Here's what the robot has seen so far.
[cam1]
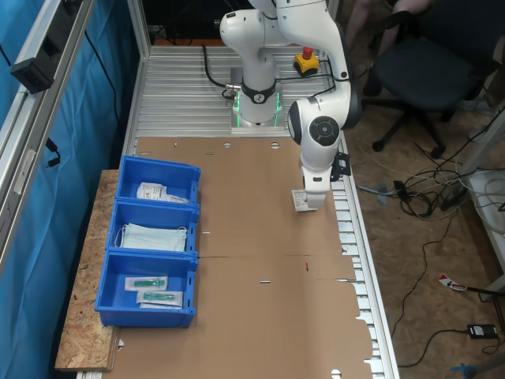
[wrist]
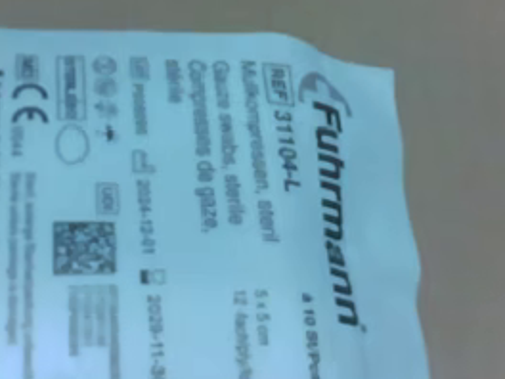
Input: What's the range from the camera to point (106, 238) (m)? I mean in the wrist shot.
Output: Approx. 0.158m
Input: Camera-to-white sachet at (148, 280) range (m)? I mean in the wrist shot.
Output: Approx. 0.156m
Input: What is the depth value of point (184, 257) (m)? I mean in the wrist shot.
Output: Approx. 0.159m
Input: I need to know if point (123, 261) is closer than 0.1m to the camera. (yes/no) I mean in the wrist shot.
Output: No
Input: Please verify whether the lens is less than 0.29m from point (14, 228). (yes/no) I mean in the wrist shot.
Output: Yes
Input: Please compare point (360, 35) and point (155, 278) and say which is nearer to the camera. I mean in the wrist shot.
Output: Point (155, 278)
